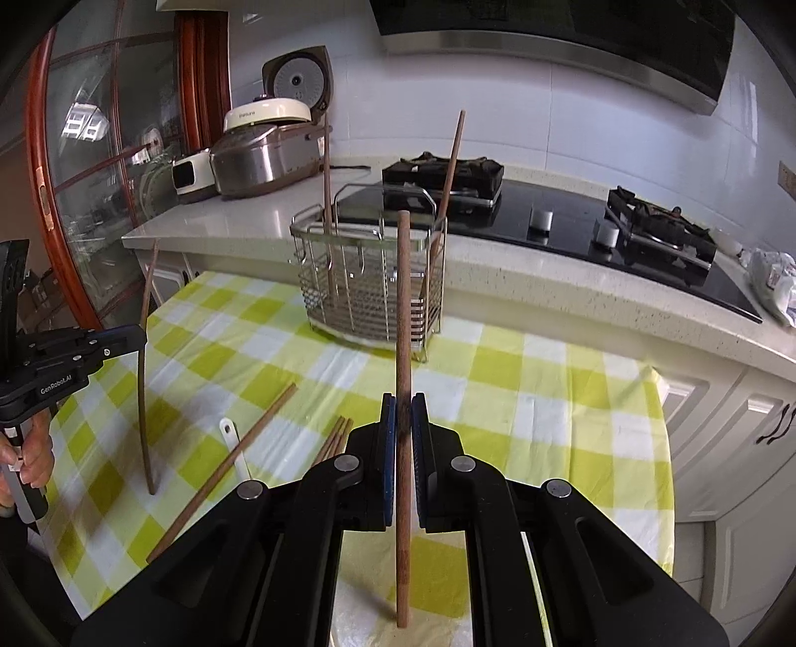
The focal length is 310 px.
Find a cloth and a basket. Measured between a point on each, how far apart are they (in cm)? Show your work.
Cloth: at (543, 409), depth ≈ 28.2 cm
Basket: at (347, 264), depth ≈ 28.3 cm
Gap across the image ≈ 24.3 cm
Depth gap = 28.3 - 28.2 = 0.1 cm
Distance = √(gap across the image² + depth gap²) = √(24.3² + 0.1²) = 24.3 cm
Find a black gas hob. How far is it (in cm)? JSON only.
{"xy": [507, 221], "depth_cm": 42.6}
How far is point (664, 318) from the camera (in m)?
0.257
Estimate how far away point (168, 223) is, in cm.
62.9
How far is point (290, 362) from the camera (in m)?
0.347
